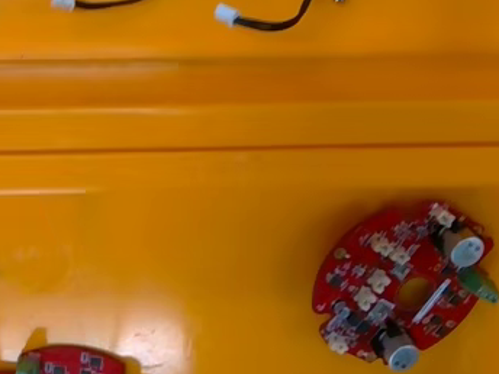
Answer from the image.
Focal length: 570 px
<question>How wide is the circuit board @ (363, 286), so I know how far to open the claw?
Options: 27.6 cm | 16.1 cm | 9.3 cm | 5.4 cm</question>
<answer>9.3 cm</answer>
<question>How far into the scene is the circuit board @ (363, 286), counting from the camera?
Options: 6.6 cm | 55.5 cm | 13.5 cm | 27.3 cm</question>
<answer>27.3 cm</answer>
